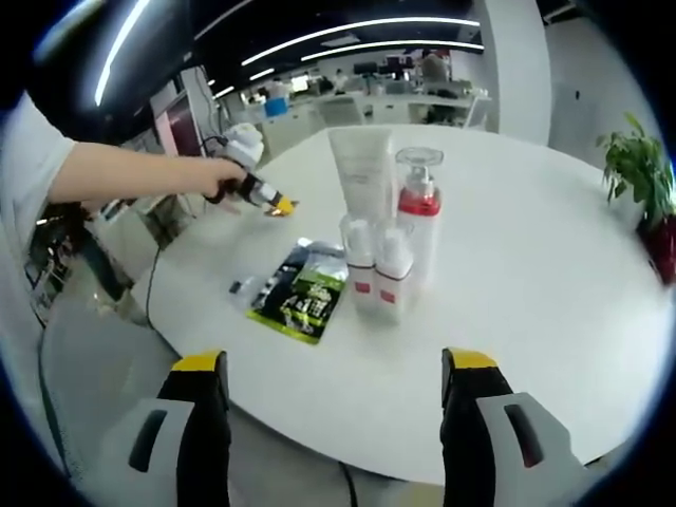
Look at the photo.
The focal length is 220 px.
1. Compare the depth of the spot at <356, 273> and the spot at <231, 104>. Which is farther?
spot at <231, 104>
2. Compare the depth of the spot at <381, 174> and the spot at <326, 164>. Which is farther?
spot at <326, 164>
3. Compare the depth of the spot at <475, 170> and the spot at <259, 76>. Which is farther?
spot at <259, 76>
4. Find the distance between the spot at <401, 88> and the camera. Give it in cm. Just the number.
302.6
